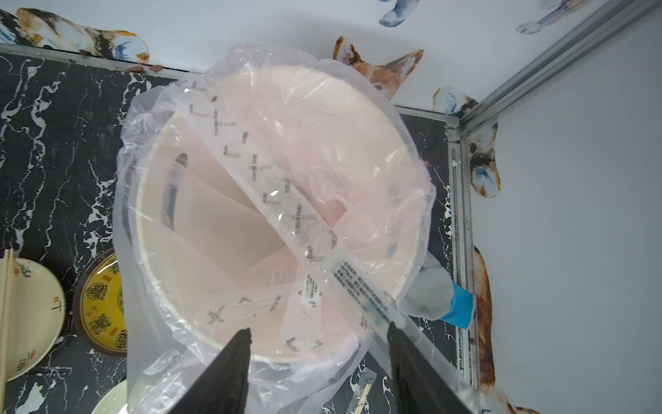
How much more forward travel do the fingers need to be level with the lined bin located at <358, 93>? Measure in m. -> 0.14 metres
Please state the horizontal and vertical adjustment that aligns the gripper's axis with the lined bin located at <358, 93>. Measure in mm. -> right by 28 millimetres, up by 83 millimetres
